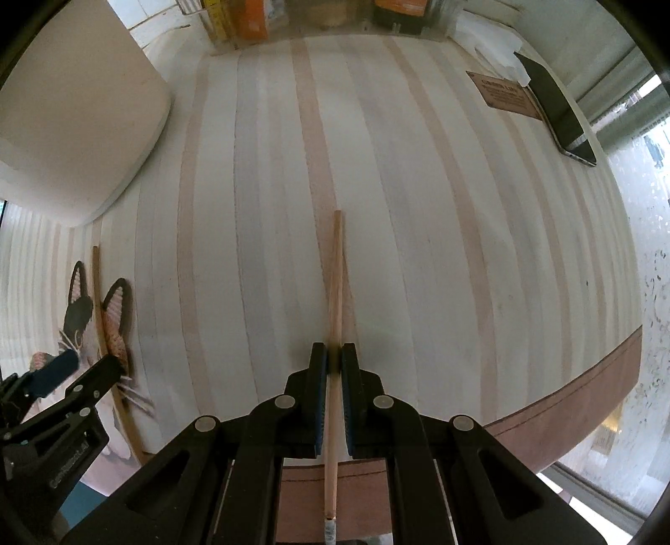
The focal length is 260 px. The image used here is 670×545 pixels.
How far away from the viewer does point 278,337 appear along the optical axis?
13.3cm

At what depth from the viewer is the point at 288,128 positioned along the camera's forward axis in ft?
0.47

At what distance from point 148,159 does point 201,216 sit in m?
0.09

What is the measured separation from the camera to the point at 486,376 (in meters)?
0.13

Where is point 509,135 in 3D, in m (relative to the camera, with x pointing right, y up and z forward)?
(0.137, 0.117, 0.140)

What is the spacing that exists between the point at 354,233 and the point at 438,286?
0.178 feet

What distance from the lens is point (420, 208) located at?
0.14 metres

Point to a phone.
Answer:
[557, 113]

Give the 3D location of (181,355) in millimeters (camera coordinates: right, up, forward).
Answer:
(-93, -42, 133)

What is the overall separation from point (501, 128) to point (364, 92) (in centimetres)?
10.9

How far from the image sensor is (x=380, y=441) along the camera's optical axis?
6.5 cm

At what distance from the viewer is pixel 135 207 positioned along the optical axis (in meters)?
0.14

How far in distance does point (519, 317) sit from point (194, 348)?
0.20m

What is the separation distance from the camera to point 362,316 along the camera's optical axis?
0.434 ft

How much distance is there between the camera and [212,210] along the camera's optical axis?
13.9 centimetres

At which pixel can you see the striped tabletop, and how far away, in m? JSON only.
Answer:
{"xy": [419, 210], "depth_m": 0.136}
